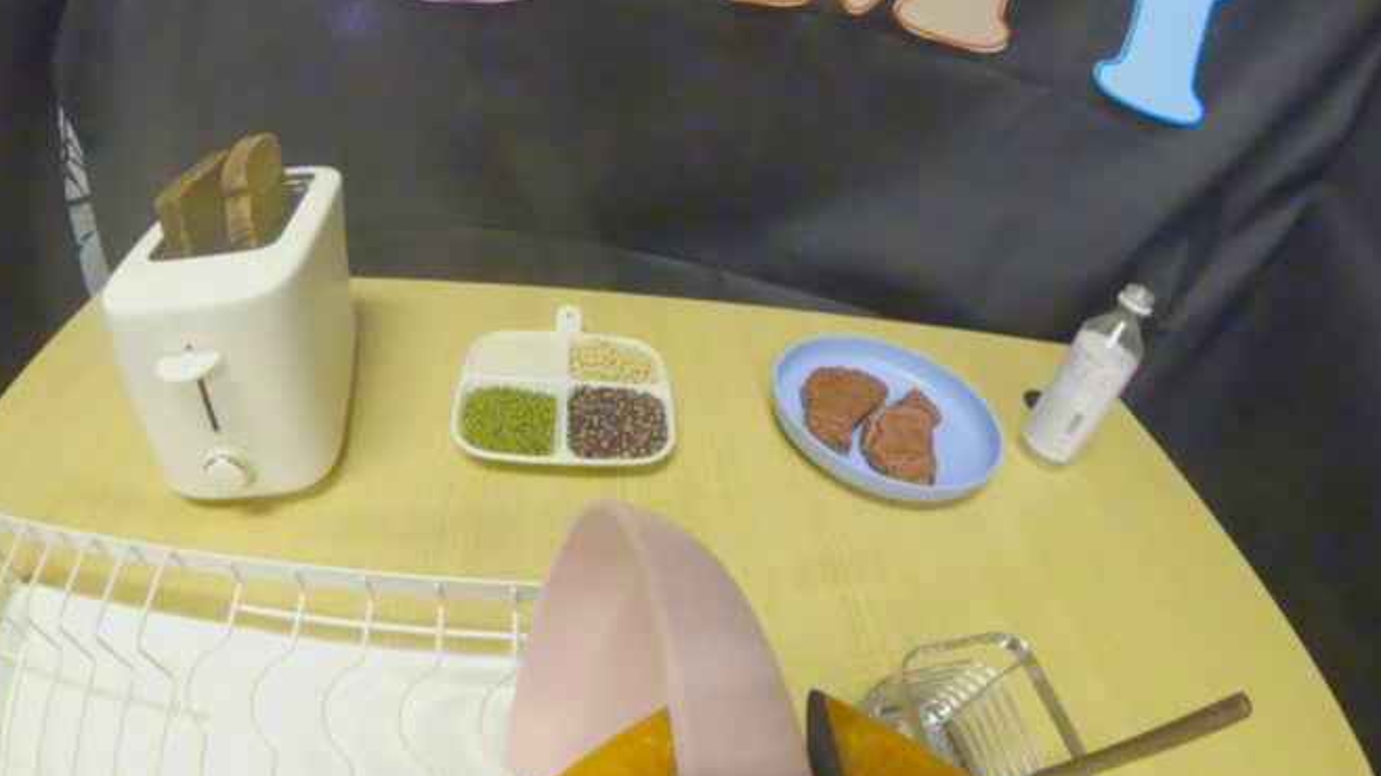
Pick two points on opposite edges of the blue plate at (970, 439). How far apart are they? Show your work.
True size ≈ 21.3 cm
Opposite edges: (774, 383), (1001, 458)
Apparent size = sqrt((1001 - 774)^2 + (458 - 383)^2) = 239 px
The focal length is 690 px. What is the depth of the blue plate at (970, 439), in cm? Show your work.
Distance = focal length * true size / apparent size = 690 * 21.3 / 239 = 61.5 cm
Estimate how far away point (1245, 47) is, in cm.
63.1
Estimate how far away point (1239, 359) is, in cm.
97.6
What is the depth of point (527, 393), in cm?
49.5
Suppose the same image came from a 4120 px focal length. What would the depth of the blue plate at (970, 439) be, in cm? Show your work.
Distance = focal length * true size / apparent size = 4120 * 21.3 / 239 = 367.2 cm
